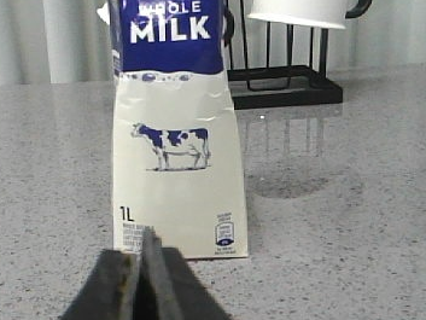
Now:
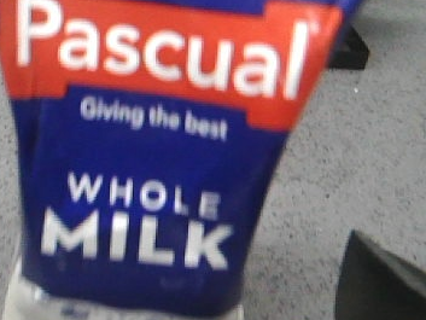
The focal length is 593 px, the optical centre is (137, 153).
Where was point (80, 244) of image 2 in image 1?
[146, 35]
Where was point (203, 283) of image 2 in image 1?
[200, 47]
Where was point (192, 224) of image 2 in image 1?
[191, 18]
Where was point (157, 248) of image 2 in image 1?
[178, 32]
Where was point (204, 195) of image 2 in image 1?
[193, 3]
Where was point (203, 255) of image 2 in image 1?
[198, 32]
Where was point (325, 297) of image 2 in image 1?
[316, 193]
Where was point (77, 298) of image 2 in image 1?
[148, 69]
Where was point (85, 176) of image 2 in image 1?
[145, 5]
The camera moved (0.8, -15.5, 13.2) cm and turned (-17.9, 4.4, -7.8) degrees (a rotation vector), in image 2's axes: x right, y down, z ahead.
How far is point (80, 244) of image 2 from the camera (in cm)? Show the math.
Same point in image 1: (146, 35)
Lens distortion: small
Corrected for the turn = (146, 35) rotated by (17.9, -4.4, 7.8) degrees = (130, -178)
Shift in y = -178 - 244 = -422 px
Pixels from centre = -178 - 153 = -331 px
Depth = (focal length · move down - pixels from centre · move ahead) / shift = (593 · (-15.5) - (-331) · 13.2) / (-422) = (-9191.5 - (-4369.2)) / (-422) = -4822.3 / (-422) = 11.4 cm
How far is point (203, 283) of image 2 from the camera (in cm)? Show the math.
Same point in image 1: (200, 47)
Lens distortion: small
Corrected for the turn = (200, 47) rotated by (17.9, -4.4, 7.8) degrees = (187, -153)
Shift in y = -153 - 283 = -436 px
Pixels from centre = -153 - 153 = -306 px
Depth = (focal length · move down - pixels from centre · move ahead) / shift = (593 · (-15.5) - (-306) · 13.2) / (-436) = (-9191.5 - (-4039.2)) / (-436) = -5152.3 / (-436) = 11.8 cm
